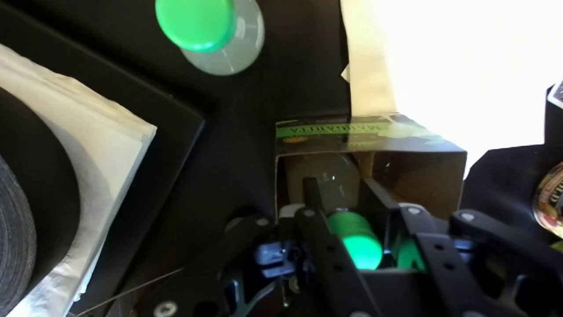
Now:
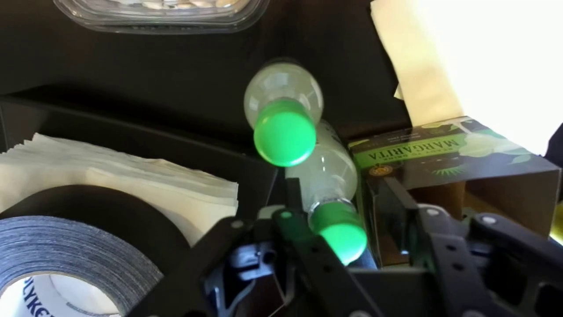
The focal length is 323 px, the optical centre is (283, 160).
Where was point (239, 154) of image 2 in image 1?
[166, 95]
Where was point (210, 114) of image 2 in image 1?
[147, 50]
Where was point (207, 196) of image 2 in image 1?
[112, 122]
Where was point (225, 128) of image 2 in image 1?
[161, 71]
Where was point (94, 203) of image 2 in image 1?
out of view
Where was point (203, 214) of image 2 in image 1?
[103, 141]
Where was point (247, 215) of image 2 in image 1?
[160, 169]
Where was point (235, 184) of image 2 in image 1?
[154, 127]
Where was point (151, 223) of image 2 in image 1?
[29, 131]
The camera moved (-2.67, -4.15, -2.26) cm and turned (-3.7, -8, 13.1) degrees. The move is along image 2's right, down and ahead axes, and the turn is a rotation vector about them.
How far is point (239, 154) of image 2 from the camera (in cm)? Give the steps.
Same point in image 1: (166, 95)
Lens distortion: small
Corrected for the turn = (166, 95) rotated by (3.7, 8, -13.1) degrees = (200, 99)
Parallax in y = 99 − 154 = -55 px
Pixels from centre = 99 − 160 = -61 px
Depth = (focal length × move down − pixels from centre × move ahead) ÷ parallax = (323 × (-4.15) − (-61) × (-2.26)) ÷ (-55) = (-1340.45 − 137.86) ÷ (-55) = -1478.31 ÷ (-55) = 26.9 cm
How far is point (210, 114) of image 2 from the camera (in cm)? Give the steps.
Same point in image 1: (147, 50)
Lens distortion: small
Corrected for the turn = (147, 50) rotated by (3.7, 8, -13.1) degrees = (172, 61)
Parallax in y = 61 − 114 = -53 px
Pixels from centre = 61 − 160 = -99 px
Depth = (focal length × move down − pixels from centre × move ahead) ÷ parallax = (323 × (-4.15) − (-99) × (-2.26)) ÷ (-53) = (-1340.45 − 223.74) ÷ (-53) = -1564.19 ÷ (-53) = 29.5 cm
